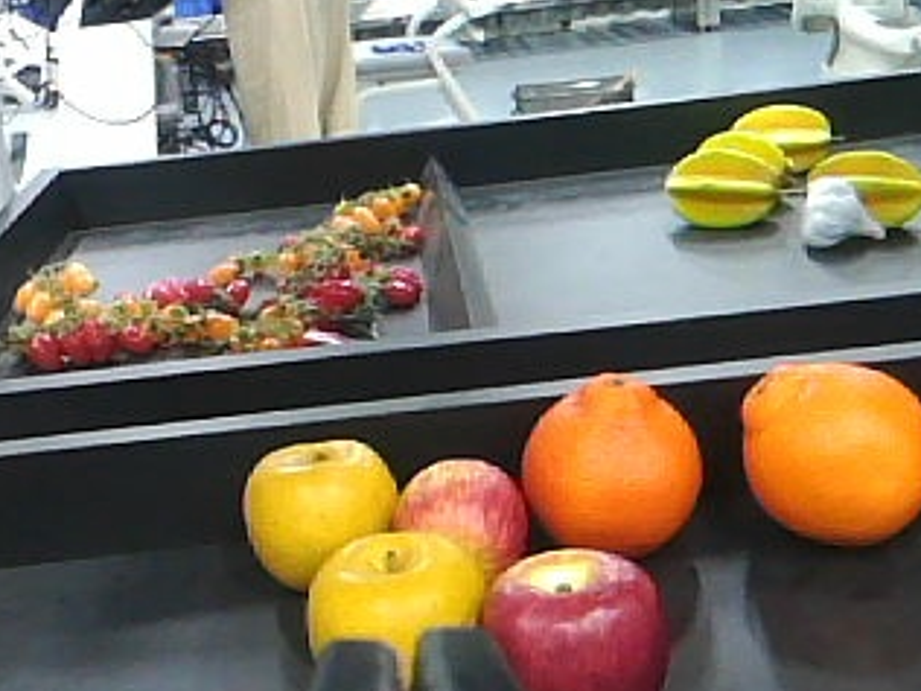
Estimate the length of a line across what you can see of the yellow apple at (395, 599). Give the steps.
Actual span ≈ 7.6 cm
Opposite edges: (316, 574), (474, 624)
Span in pixels = √((474 - 316)² + (624 - 574)²) = 166 px
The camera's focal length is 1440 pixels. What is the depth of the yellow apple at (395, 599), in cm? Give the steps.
Distance from the camera = focal length × actual span / span in pixels = 1440 × 7.6 / 166 = 65.9 cm
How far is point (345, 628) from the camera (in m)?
0.621
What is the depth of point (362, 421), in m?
0.812
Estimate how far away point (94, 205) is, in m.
1.582
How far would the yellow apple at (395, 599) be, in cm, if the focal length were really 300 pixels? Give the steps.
Distance from the camera = focal length × actual span / span in pixels = 300 × 7.6 / 166 = 13.7 cm
